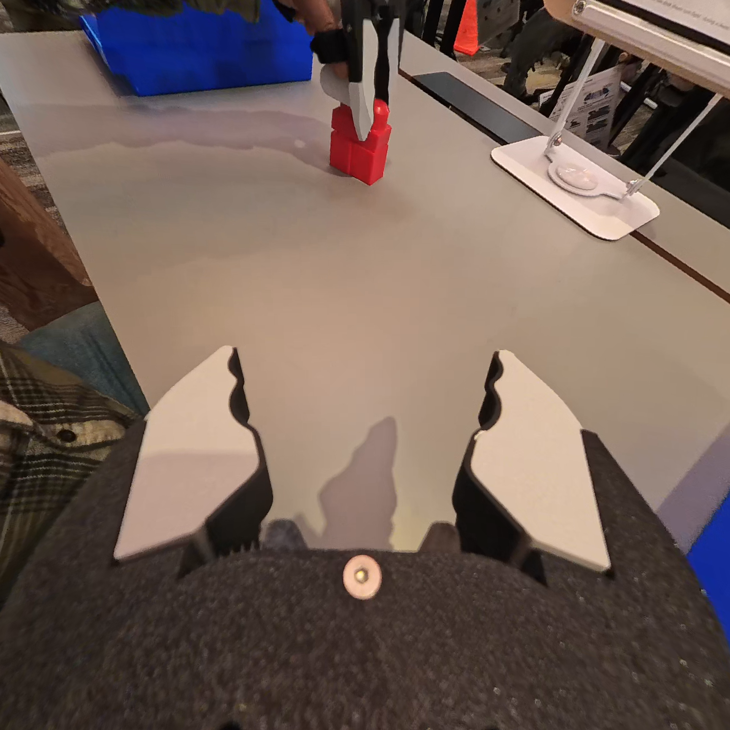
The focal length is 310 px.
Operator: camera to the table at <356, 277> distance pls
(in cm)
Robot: The table at <356, 277> lies at roughly 30.9 cm from the camera.
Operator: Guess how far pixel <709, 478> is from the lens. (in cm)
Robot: Measured from the camera, pixel <709, 478> is 25.1 cm away.
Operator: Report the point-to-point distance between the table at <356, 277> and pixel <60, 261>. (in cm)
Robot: The table at <356, 277> and pixel <60, 261> sit about 81.5 cm from each other.
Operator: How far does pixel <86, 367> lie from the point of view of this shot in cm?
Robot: From where the picture was taken, pixel <86, 367> is about 37.0 cm away.
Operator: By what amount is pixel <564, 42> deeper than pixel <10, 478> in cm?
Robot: Pixel <564, 42> sits deeper in the scene than pixel <10, 478>, by 169.5 cm.
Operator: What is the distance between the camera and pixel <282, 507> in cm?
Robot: The image puts pixel <282, 507> at a depth of 19.9 cm.
